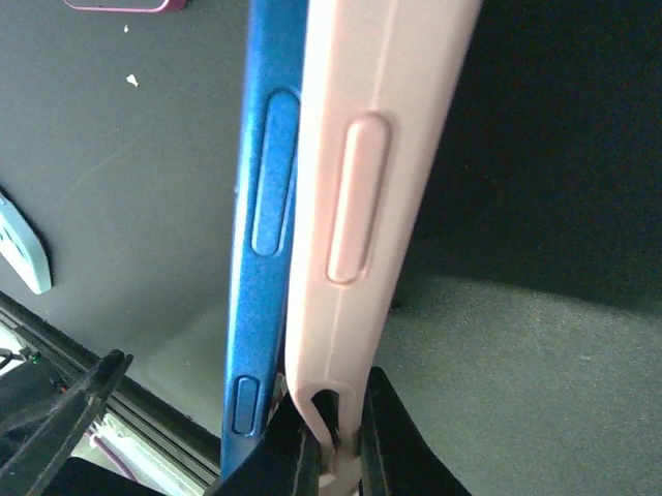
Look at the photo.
Q: How far does the spot at (69, 346) lie from the point of view of this shot?
[A] 42.8 centimeters
[B] 63.8 centimeters
[C] 28.7 centimeters
[D] 19.2 centimeters
A: A
Q: What's the camera depth reading for the spot at (59, 196)?
[A] 24.9 centimeters
[B] 14.1 centimeters
A: A
Q: What depth does the camera see the spot at (533, 405) at?
[A] 15.9 centimeters
[B] 32.7 centimeters
[C] 11.1 centimeters
[D] 22.8 centimeters
A: C
Q: Distance, the spot at (59, 196) to the spot at (69, 346)?
[A] 38.0 centimeters
[B] 24.9 centimeters
A: B
Q: Camera-to-spot at (197, 45) range?
[A] 12.6 centimeters
[B] 23.8 centimeters
A: A
Q: i need the depth for the spot at (449, 422)
[A] 13.4 centimeters
[B] 35.4 centimeters
[C] 21.7 centimeters
[D] 57.5 centimeters
A: A
